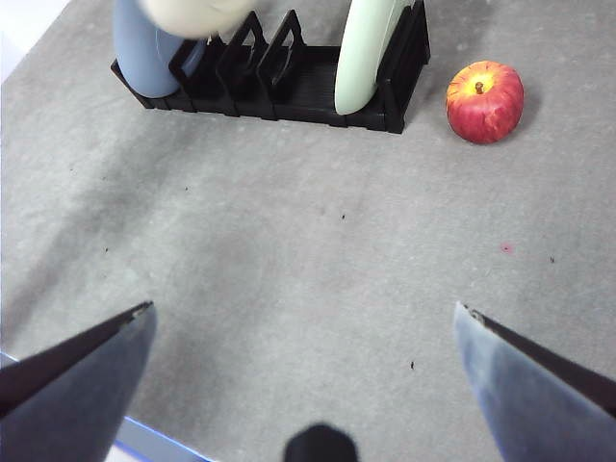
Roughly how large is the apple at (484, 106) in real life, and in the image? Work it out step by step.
Real size ≈ 7.6 cm
Edges: (484, 61), (484, 143)
Apparent size = 143 - 61 = 82 px
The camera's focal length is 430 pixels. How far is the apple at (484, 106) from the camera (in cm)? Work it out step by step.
Distance = focal length · real size / apparent size = 430 · 7.6 / 82 = 39.9 cm
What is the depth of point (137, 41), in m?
0.491
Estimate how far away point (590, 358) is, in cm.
32.7
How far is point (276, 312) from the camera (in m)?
0.426
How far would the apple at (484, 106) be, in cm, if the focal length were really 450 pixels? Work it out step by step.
Distance = focal length · real size / apparent size = 450 · 7.6 / 82 = 41.7 cm
